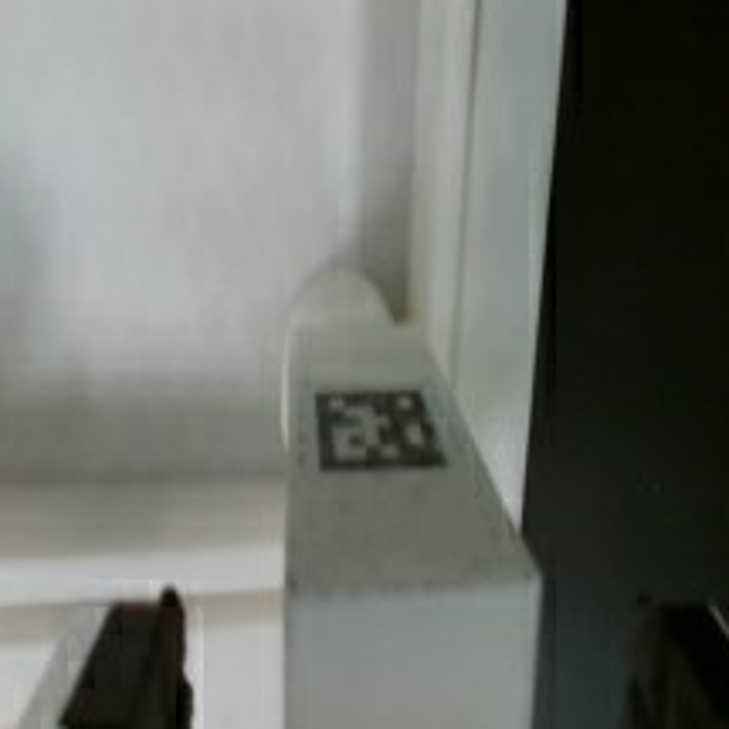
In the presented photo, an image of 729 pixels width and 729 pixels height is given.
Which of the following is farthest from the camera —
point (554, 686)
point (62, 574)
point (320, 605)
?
point (554, 686)

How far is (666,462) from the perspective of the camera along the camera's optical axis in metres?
0.185

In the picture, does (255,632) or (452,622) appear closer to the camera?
(452,622)

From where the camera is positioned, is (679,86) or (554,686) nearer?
(679,86)

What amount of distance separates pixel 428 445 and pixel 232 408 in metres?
0.081

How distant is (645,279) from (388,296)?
85 millimetres

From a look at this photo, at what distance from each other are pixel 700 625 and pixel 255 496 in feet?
0.357

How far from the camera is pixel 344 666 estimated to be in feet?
0.219

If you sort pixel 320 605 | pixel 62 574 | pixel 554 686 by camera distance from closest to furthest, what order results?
pixel 320 605 → pixel 62 574 → pixel 554 686

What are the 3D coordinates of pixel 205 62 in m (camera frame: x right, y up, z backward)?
(-0.041, 0.044, -0.138)

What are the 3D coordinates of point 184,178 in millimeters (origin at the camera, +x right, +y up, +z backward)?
(-47, 28, -142)

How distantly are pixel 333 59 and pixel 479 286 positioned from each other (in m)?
0.052

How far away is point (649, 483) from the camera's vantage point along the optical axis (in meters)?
0.185

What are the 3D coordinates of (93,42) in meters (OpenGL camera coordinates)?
(-0.067, 0.045, -0.134)

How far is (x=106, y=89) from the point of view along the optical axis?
0.136 m

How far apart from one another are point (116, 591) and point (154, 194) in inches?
2.25

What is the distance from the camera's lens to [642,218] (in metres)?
0.167

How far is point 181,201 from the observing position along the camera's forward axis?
143 mm

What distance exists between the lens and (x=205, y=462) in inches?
6.15

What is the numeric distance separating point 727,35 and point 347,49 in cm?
11.7

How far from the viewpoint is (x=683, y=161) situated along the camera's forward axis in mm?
166

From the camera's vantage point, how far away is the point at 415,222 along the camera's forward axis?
15.2 centimetres

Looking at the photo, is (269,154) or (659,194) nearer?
(269,154)
